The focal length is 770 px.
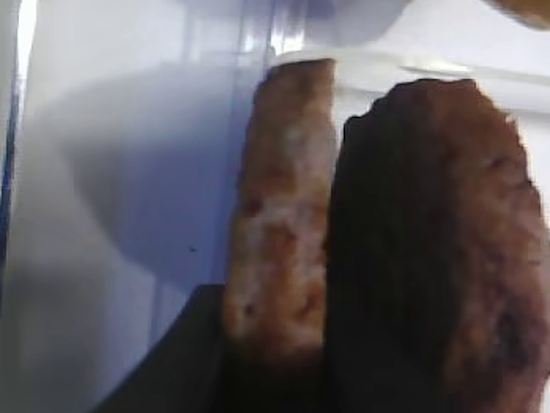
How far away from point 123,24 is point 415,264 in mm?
96

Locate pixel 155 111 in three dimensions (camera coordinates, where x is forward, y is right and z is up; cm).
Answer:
(18.8, -2.9, 2.3)

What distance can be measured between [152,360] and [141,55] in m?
0.11

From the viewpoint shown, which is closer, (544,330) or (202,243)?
(544,330)

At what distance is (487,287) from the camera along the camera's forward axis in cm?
11.3

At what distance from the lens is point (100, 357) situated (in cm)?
19.3

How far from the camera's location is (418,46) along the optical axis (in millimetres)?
202

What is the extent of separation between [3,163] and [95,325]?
4.5 centimetres

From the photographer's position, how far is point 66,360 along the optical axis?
0.19 m

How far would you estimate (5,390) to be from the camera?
0.619 feet

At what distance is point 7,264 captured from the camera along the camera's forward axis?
18.5 centimetres

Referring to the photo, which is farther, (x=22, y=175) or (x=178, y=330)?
(x=22, y=175)

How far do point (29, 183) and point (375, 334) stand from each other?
112 millimetres

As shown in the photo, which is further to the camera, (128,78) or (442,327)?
(128,78)

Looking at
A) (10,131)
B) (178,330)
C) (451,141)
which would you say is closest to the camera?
(178,330)

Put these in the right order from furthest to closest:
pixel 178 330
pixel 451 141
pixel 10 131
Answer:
pixel 10 131 → pixel 451 141 → pixel 178 330

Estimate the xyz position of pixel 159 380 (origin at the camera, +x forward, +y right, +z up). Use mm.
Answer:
(89, -13, -20)

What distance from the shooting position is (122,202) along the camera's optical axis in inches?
7.46

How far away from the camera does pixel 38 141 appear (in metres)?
0.18

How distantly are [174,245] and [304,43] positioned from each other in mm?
61

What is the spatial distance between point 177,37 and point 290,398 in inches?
4.44

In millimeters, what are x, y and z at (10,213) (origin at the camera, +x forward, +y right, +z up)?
(184, -63, -2)

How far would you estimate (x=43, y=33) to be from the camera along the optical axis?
180 mm
